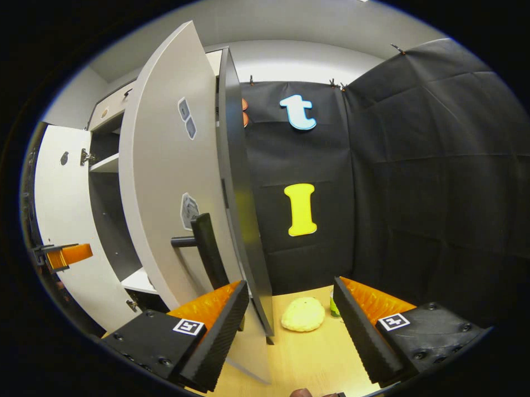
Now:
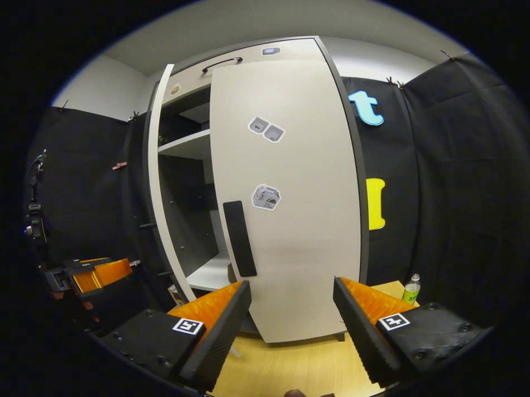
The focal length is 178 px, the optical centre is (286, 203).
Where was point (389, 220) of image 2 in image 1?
[321, 225]
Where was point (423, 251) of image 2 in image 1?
[363, 255]
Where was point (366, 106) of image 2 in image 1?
[298, 110]
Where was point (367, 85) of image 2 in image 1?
[306, 89]
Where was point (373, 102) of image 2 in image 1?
[307, 106]
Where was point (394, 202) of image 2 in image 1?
[326, 207]
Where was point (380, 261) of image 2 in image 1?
[313, 266]
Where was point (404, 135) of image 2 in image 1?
[339, 138]
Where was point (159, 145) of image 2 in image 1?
[92, 164]
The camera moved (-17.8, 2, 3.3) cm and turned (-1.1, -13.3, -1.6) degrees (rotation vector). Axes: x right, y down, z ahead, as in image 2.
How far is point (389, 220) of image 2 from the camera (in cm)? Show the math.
Match in image 1: (321, 225)
Lens distortion: too large to triangulate
Estimated depth: about 93.0 cm
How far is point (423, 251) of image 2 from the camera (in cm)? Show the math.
Match in image 1: (363, 255)
Lens distortion: too large to triangulate
Estimated depth: about 84.5 cm
